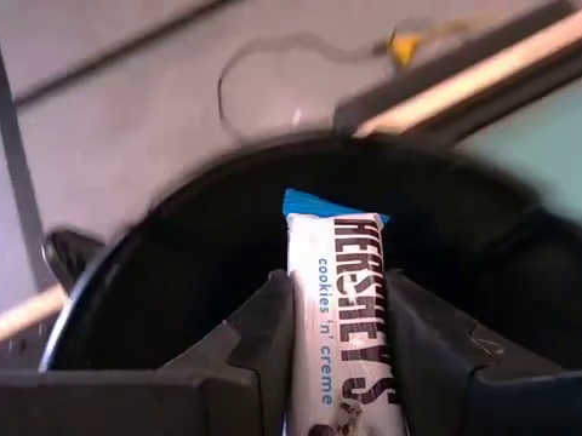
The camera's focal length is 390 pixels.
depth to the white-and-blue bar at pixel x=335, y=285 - 0.10 m
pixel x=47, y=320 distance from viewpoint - 0.24 m
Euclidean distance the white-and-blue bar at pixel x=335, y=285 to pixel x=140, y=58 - 1.54 m
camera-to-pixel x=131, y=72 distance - 1.40 m
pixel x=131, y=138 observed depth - 1.32 m
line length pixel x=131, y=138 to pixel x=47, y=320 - 1.19 m
